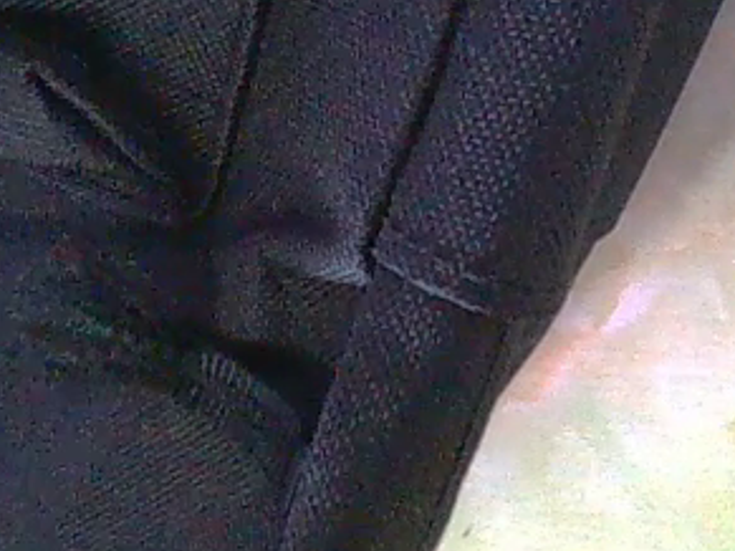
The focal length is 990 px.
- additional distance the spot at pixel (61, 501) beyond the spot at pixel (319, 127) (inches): 1.7
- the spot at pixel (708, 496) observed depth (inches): 6.4
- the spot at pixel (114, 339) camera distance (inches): 5.7
